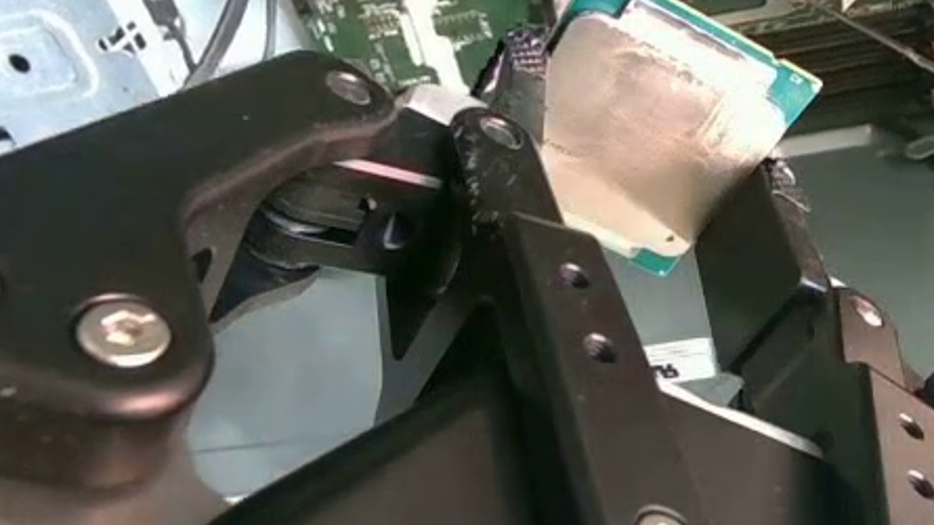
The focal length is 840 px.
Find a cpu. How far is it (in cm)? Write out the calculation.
Pixel: (662, 145)
Opposite edges: (544, 68), (740, 178)
Apparent span = √((740 - 544)² + (178 - 68)²) = 225 px
Real span ≈ 4.0 cm
Distance = focal length · real span / apparent span = 840 · 4.0 / 225 = 14.9 cm
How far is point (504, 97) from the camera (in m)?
0.132
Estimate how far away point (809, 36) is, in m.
0.308
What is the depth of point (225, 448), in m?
0.261
